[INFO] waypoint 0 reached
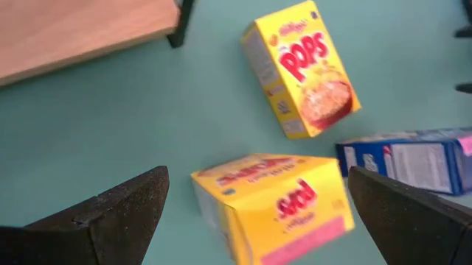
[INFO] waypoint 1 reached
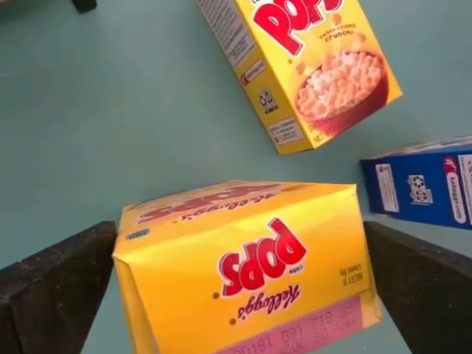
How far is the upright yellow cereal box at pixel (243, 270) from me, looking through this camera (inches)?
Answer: 3.3 inches.
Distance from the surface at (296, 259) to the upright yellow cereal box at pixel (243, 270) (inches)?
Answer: 0.6 inches.
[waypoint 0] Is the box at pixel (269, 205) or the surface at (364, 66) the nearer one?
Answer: The box at pixel (269, 205).
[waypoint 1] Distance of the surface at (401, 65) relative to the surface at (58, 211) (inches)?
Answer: 10.4 inches.
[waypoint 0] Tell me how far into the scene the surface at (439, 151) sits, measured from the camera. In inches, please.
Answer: 7.0 inches.
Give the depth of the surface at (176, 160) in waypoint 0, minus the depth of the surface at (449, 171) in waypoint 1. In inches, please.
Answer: 1.8 inches.
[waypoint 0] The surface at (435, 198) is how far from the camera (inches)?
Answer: 2.9 inches.
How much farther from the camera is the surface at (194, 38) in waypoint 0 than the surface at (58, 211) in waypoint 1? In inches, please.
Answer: 2.4 inches.
